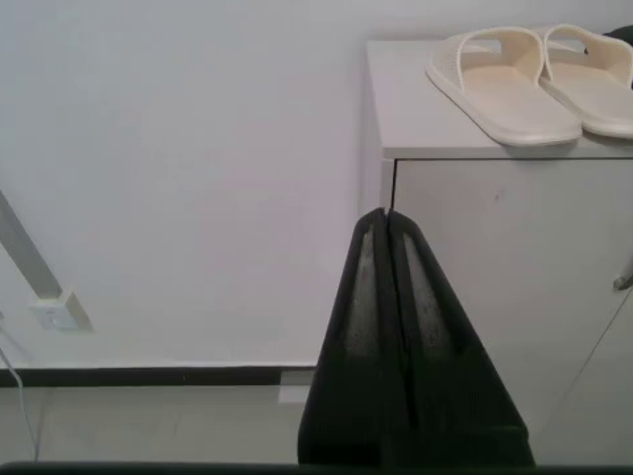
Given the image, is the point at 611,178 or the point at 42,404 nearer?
the point at 611,178

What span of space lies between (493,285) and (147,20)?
1.419 feet

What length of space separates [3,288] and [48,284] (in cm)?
7.9

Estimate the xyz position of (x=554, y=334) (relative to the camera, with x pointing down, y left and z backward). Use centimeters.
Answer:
(9.1, -22.4, -38.9)

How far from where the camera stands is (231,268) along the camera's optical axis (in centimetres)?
67.8

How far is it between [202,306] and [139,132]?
312 millimetres

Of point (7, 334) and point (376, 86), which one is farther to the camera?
point (7, 334)

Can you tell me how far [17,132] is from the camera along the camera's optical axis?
547 mm

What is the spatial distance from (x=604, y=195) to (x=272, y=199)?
0.40 meters

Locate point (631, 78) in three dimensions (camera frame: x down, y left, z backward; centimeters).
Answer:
(-12.0, -23.6, -30.7)

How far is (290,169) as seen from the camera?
564mm

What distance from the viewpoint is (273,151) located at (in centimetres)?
55.1

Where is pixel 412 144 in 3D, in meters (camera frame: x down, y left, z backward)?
(-0.057, -0.059, -0.263)

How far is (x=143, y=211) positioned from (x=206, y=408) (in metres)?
0.43

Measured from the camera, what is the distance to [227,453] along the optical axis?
782 millimetres

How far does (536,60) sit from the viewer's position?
0.31 meters

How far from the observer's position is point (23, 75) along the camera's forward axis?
1.653 ft

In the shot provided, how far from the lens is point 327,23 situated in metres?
0.46

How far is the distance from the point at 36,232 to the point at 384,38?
1.787 feet

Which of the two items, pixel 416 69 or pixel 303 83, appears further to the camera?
pixel 303 83

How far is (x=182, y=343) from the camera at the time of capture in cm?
80.3

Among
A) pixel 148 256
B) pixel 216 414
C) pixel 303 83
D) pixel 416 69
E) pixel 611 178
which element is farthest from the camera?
pixel 216 414

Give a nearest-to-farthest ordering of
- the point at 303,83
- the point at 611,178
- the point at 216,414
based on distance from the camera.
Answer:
the point at 611,178
the point at 303,83
the point at 216,414
